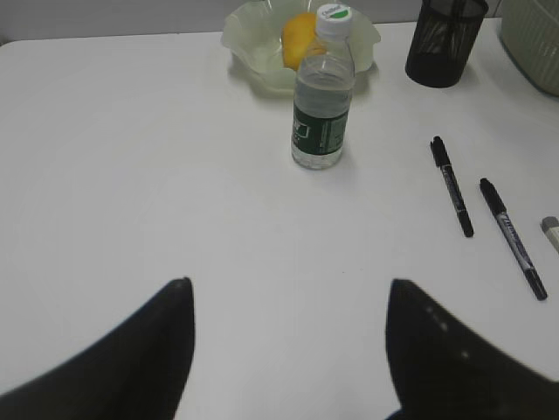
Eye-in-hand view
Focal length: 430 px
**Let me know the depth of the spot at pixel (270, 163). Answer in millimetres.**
495

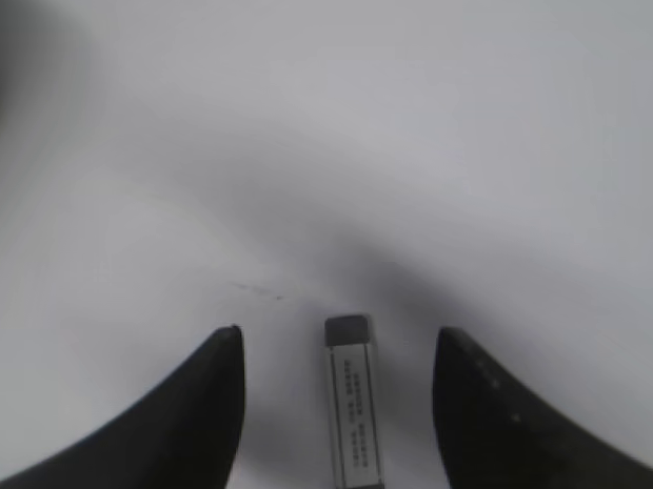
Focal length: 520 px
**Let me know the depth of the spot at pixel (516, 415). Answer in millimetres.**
82

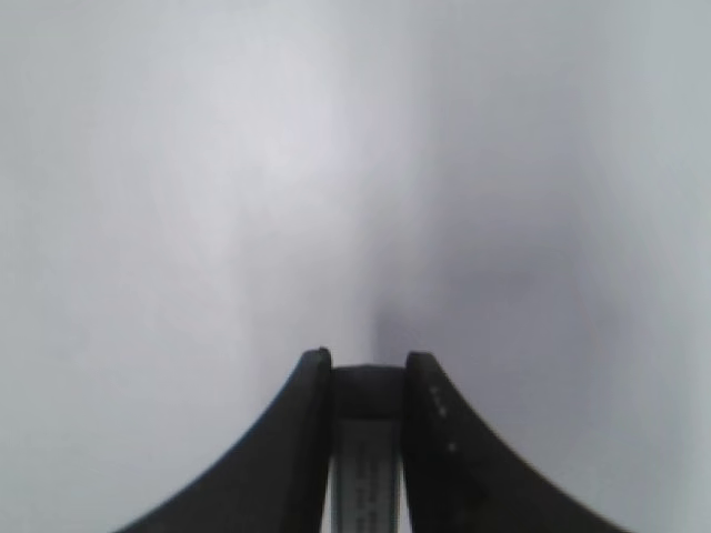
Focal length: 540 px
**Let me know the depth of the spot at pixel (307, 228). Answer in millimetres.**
179

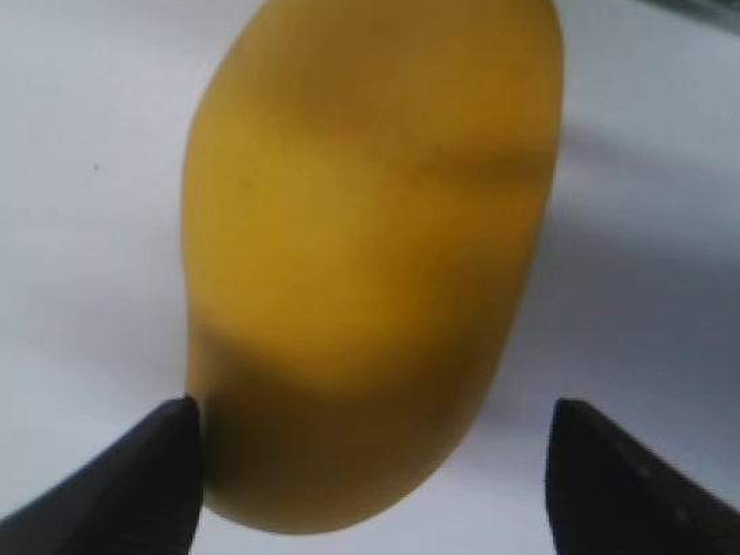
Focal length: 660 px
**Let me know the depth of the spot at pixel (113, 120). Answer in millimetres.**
149

